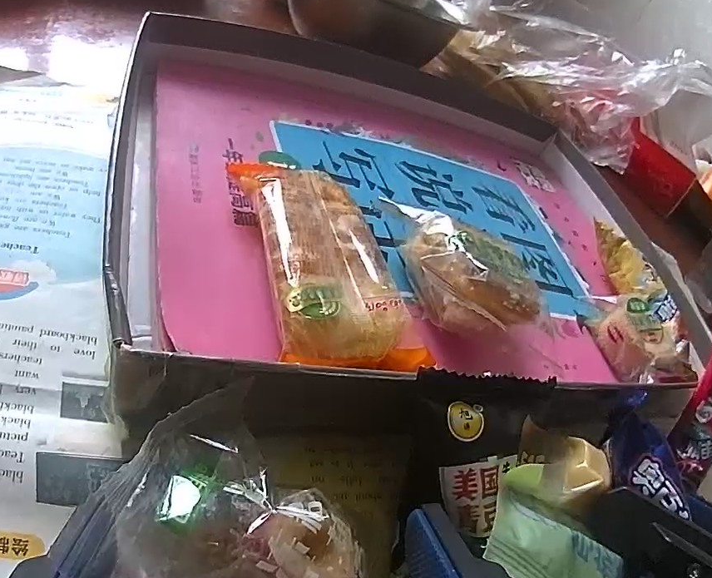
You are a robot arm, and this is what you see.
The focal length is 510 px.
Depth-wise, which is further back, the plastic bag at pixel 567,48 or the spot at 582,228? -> plastic bag at pixel 567,48
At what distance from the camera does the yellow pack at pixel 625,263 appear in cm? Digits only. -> 27.5
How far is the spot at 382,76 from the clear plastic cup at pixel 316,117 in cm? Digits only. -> clear plastic cup not found
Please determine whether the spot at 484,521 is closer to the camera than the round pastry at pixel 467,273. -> yes
